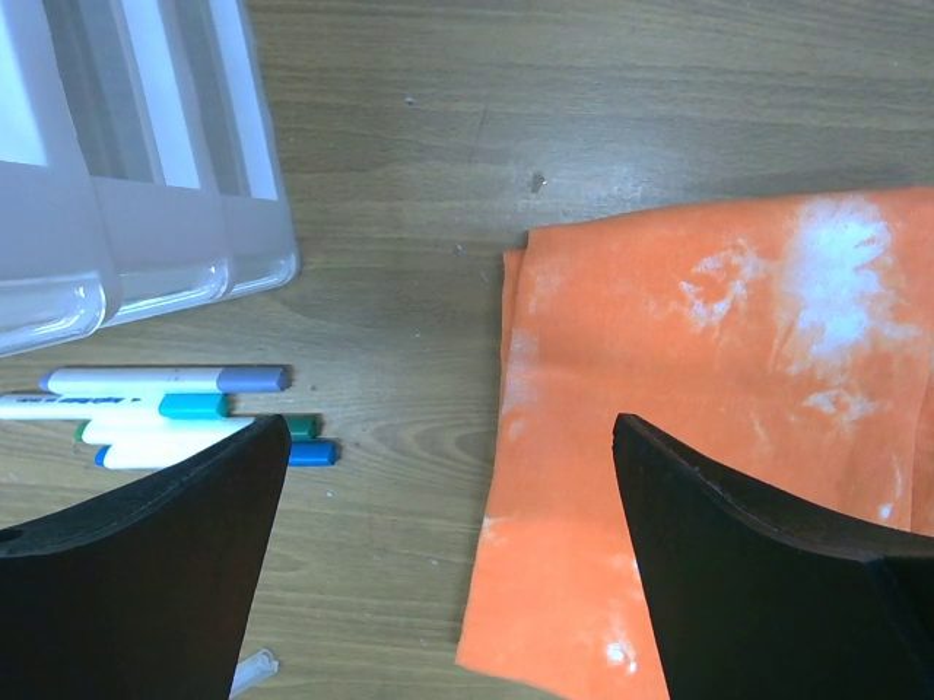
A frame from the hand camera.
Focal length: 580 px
(1) I need to center on the orange cloth at pixel (761, 328). Shift left or right?
Solution: Right.
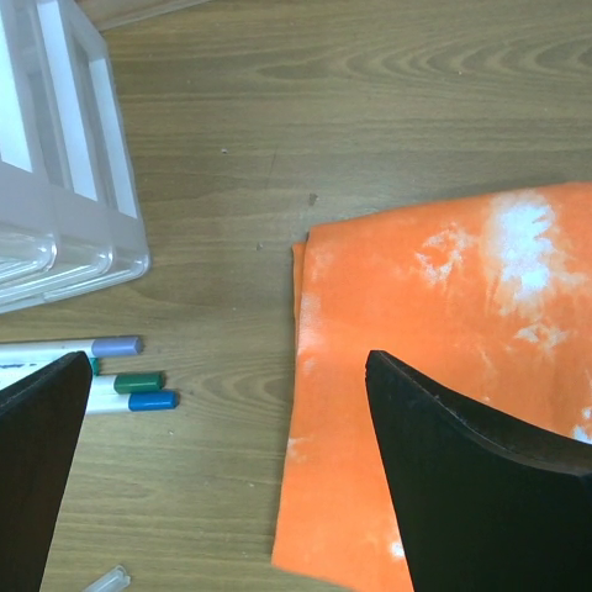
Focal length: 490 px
(2) I need to center on the marker at pixel (106, 345). Shift left or right?
Solution: Left.
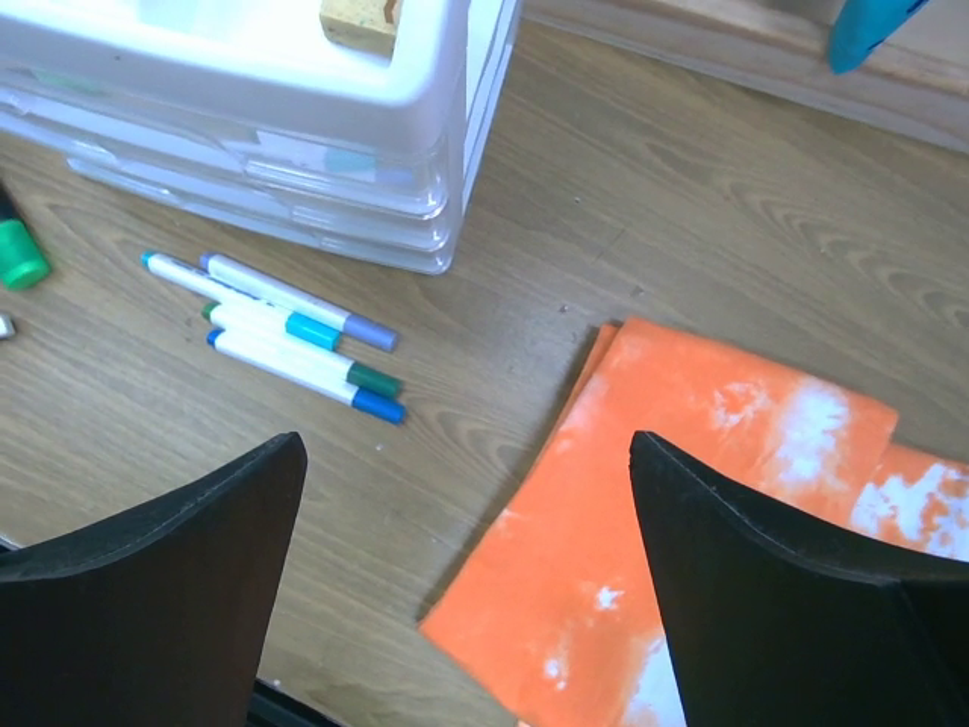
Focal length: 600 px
(3) I need to center on the green cap at pixel (24, 265). Shift left or right?
Solution: Left.
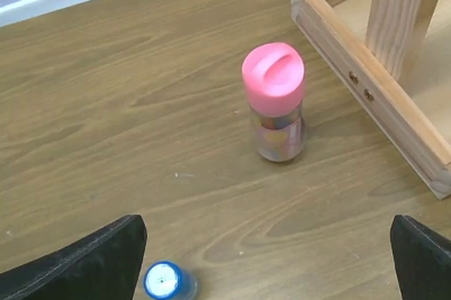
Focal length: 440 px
(4) I need to center on the small blue-capped bottle at pixel (171, 283). Shift left or right?
Solution: Left.
